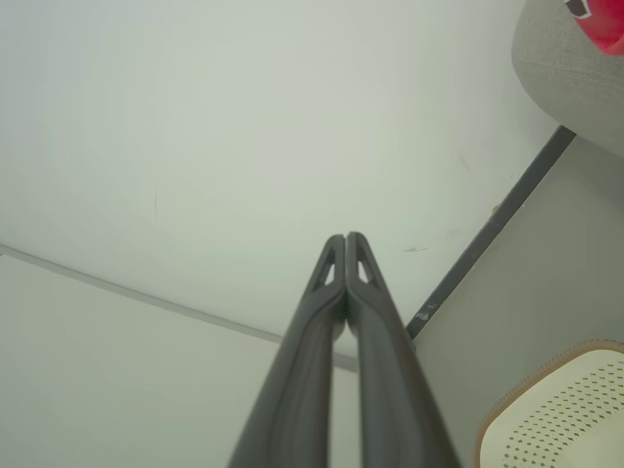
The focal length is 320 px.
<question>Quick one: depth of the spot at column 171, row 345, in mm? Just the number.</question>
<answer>977</answer>
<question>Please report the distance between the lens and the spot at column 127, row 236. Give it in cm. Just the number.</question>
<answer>95.4</answer>
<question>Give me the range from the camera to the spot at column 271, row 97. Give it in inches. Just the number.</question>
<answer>28.4</answer>
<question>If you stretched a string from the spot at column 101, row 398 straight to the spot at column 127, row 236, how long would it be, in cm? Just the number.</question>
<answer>43.3</answer>
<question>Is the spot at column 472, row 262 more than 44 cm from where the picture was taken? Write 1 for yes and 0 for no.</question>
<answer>1</answer>
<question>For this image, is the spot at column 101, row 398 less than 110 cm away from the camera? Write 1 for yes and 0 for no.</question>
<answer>1</answer>
